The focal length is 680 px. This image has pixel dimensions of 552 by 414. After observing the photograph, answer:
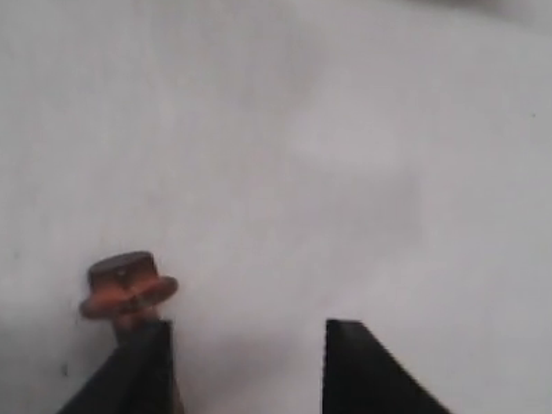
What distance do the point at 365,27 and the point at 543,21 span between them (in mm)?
72

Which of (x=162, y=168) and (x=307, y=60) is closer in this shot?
(x=162, y=168)

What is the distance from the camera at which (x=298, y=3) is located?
173 millimetres

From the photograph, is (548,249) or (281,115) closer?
(281,115)

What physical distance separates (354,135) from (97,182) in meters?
0.07

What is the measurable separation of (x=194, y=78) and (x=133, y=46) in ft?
0.05

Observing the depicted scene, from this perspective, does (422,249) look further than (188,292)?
Yes

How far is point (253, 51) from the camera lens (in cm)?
16.6

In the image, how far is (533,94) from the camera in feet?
0.71

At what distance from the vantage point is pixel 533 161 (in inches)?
8.51

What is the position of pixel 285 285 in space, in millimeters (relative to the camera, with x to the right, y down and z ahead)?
(2, 19, 168)

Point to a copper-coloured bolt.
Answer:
(132, 287)

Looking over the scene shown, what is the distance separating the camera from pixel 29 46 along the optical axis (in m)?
0.14

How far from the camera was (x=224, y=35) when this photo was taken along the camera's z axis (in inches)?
6.38

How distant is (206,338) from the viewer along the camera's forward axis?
0.514 ft

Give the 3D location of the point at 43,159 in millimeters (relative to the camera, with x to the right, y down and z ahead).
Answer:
(-48, -10, 139)

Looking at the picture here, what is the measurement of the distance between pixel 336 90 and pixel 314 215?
0.110 ft

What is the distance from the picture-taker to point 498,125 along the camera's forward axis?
209 millimetres
